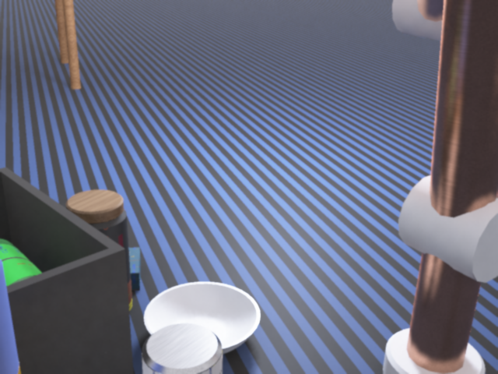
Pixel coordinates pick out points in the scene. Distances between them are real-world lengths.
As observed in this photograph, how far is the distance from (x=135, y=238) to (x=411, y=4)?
0.513m

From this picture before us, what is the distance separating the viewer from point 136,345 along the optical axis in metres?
0.665

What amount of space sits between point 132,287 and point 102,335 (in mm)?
224

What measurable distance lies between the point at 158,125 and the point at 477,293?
99.6 cm

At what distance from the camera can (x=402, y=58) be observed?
2.280 meters

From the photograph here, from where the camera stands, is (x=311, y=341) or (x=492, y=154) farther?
(x=311, y=341)

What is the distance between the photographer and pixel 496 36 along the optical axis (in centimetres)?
44.0

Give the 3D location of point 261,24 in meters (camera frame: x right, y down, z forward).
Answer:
(0.063, -0.845, 3.040)

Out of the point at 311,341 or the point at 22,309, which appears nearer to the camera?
the point at 22,309

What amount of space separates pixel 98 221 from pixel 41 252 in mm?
77

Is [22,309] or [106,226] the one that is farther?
[106,226]

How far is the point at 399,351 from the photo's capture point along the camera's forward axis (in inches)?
24.18

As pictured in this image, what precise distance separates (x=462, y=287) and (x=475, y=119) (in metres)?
0.166

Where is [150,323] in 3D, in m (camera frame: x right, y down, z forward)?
(-0.112, 0.155, 0.663)

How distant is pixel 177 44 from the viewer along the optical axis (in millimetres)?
2434

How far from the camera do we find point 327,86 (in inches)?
71.88

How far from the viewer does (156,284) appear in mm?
780

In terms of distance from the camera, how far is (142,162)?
119.0cm

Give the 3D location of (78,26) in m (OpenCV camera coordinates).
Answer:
(-0.821, -0.769, 2.808)

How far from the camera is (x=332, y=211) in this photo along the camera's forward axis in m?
1.001

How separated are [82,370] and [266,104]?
1.176m
